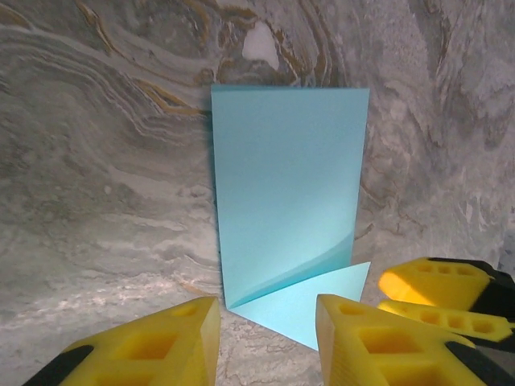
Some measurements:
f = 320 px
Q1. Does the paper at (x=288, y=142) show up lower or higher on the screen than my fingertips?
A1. The paper at (x=288, y=142) is higher in the picture.

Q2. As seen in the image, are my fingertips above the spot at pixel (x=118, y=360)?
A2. Yes.

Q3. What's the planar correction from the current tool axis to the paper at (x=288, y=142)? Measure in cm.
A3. Aligning the claw with the paper at (x=288, y=142) in the tool frame takes 1.1 centimetres to the right and 2.5 centimetres up.

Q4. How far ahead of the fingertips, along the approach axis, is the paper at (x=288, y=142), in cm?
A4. Something like 8.8 centimetres.

